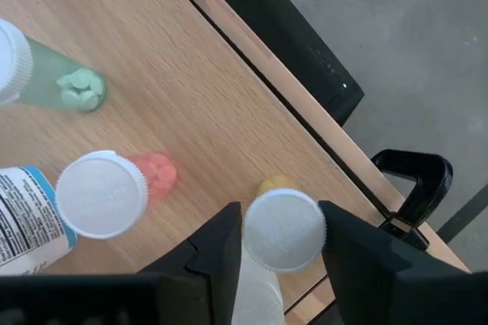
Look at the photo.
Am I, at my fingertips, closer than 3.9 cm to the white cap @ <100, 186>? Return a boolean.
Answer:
False
